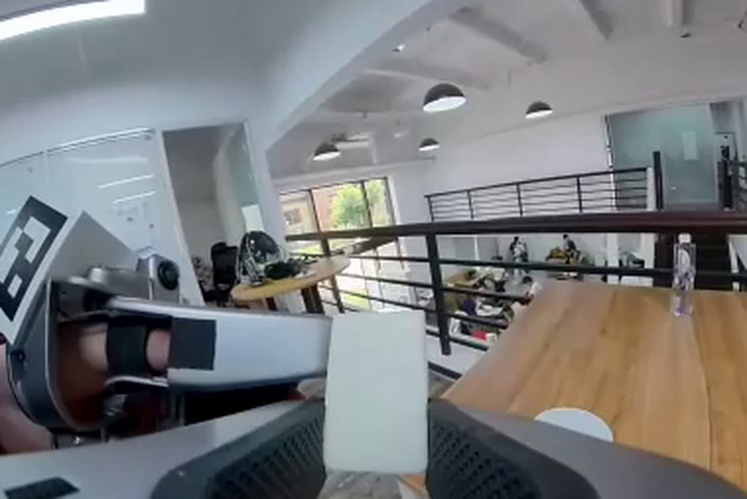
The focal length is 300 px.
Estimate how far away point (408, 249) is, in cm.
634.5
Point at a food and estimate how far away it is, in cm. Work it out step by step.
Pixel: (377, 393)
Edge pixels: (325, 390), (425, 393)
Span in the image = √((425 - 325)² + (393 - 390)²) = 100 px
True span ≈ 3.8 cm
Depth = focal length × true span / span in the image = 300 × 3.8 / 100 = 11.4 cm
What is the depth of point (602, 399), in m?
0.48
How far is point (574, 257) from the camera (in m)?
6.91
